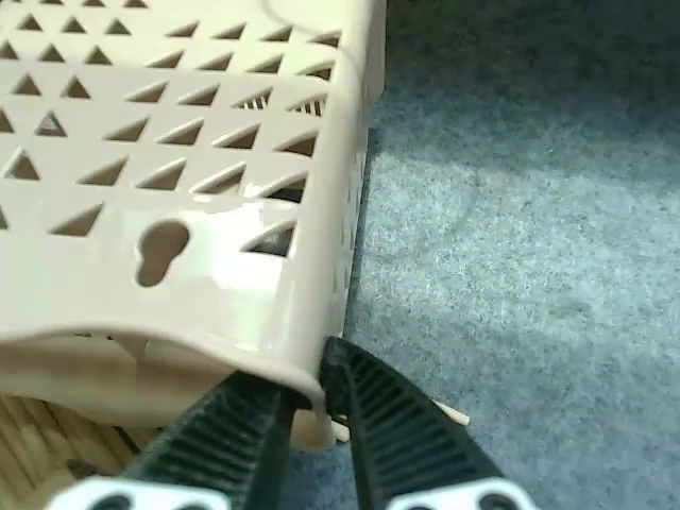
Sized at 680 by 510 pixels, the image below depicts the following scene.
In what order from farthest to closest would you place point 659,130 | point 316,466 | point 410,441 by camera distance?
point 659,130
point 316,466
point 410,441

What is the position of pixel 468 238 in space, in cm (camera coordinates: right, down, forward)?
(5.4, -0.8, 22.2)

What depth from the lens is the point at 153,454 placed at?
0.272 feet

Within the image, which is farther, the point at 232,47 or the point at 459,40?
the point at 459,40

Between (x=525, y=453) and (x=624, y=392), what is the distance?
50 millimetres

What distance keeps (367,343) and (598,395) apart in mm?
97

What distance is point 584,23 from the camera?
27.6 cm

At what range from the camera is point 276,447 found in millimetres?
94

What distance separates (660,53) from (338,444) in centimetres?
27.2

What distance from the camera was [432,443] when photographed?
0.087 metres

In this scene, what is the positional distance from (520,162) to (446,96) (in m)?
0.053

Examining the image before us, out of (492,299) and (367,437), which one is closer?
(367,437)

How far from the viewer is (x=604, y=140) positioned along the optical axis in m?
0.245

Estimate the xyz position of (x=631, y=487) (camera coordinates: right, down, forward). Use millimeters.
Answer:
(107, 89, 183)

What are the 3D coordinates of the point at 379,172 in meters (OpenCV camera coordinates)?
(0.013, -0.041, 0.234)

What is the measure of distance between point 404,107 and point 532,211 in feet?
0.276

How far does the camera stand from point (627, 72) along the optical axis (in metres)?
0.263

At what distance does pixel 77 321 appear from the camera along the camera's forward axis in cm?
9.8

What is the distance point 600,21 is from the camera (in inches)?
10.92

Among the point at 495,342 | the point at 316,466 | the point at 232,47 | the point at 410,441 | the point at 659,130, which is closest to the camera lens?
the point at 410,441

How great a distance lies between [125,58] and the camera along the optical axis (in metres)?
0.149

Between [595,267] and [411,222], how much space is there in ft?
0.280

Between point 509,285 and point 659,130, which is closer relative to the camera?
point 509,285
